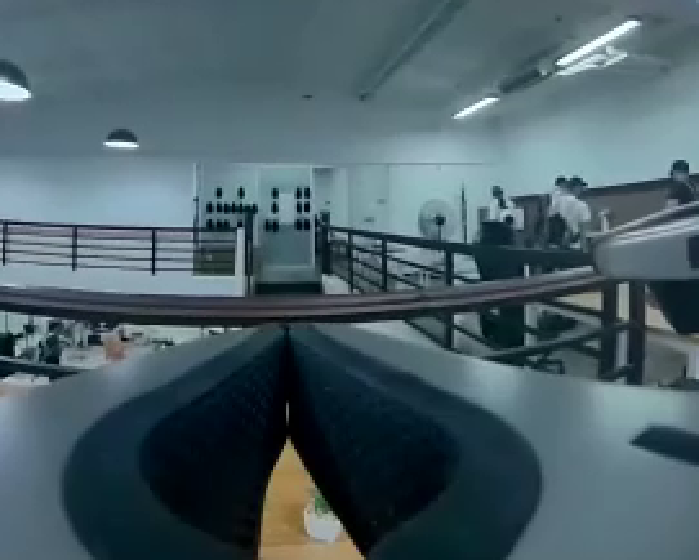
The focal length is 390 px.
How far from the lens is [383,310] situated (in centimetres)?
115.7

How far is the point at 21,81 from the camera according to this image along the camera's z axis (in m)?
2.031

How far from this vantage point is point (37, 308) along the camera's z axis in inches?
36.21

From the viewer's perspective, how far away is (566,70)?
4.149 meters

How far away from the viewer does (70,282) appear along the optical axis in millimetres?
5839

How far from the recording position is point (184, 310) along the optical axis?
101.7 centimetres

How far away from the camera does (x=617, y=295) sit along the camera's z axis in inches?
62.72
